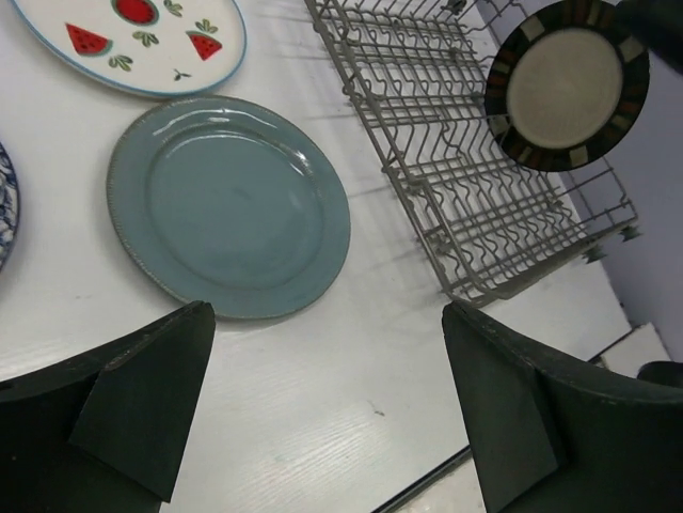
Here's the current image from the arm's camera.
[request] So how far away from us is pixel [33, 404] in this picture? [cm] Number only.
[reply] 6.5
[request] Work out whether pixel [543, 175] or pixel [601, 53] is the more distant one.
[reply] pixel [543, 175]
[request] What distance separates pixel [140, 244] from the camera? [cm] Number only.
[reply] 32.2
